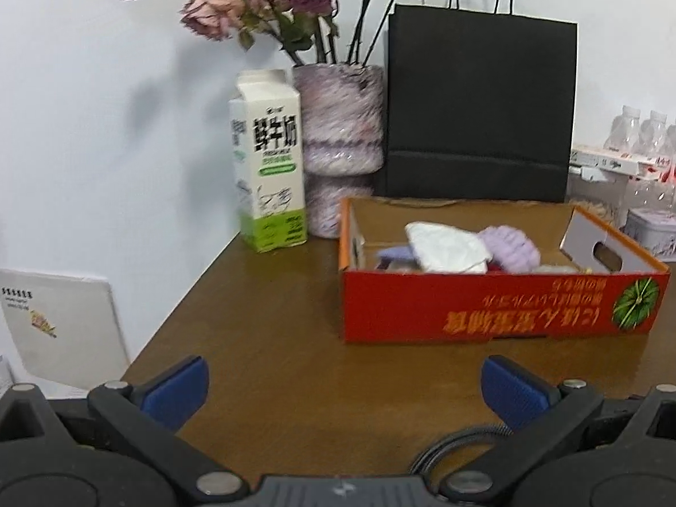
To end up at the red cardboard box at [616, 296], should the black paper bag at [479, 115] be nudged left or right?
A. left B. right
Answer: B.
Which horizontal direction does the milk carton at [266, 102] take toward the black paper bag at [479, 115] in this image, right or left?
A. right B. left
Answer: A.
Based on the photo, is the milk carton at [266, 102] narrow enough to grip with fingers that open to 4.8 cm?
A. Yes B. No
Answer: B.
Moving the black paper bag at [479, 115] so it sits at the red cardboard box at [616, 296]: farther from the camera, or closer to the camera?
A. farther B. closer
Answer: B.
